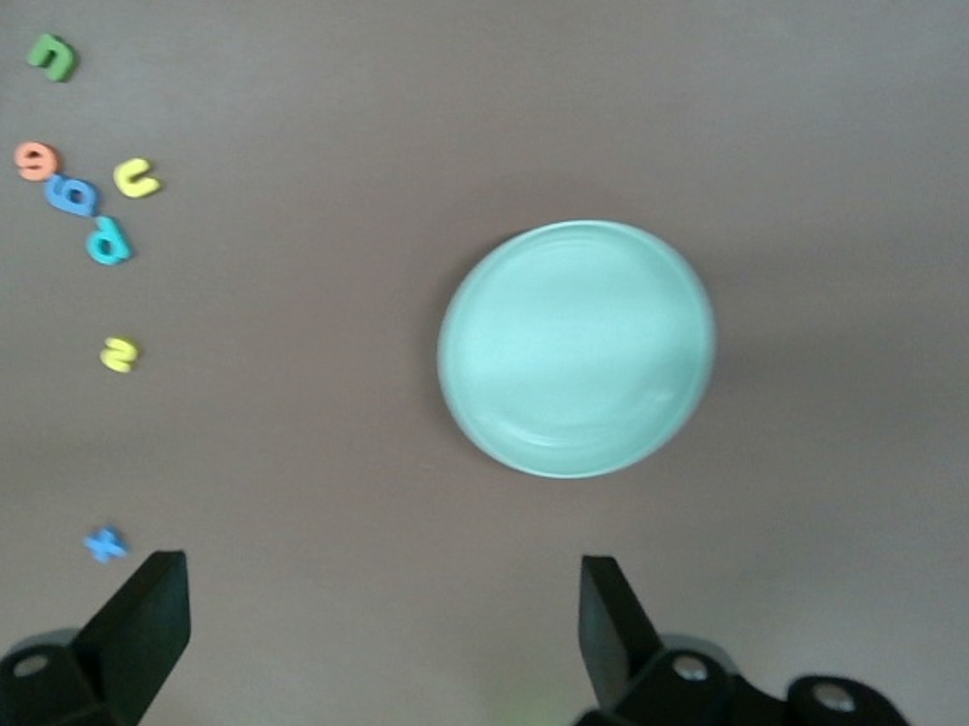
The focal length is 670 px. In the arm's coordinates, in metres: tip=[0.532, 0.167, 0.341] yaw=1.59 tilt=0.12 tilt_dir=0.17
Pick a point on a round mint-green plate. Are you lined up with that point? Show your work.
Round mint-green plate: pixel (577, 338)
Going straight down, the gripper lands at: (406, 300)
Error right in the picture ≈ 0.129 m
Error up in the picture ≈ -0.030 m
Picture right, in the arm's axes = (cos(yaw), sin(yaw)) = (cos(1.59), sin(1.59)) = (-0.019, 1.000)
Picture up, in the arm's axes = (-sin(yaw), cos(yaw)) = (-1.000, -0.019)
Move = error right × picture right + error up × picture up = 0.129 × (-0.019, 1.000) + (-0.030) × (-1.000, -0.019) = (0.028, 0.130) m
Target = tip + move = (0.532, 0.167) + (0.028, 0.130) = (0.560, 0.297) m
Length of the move = √(0.028² + 0.130²) = 0.133 m
Lined up (within 0.02 m)? 0.133 ≥ 0.02, so no
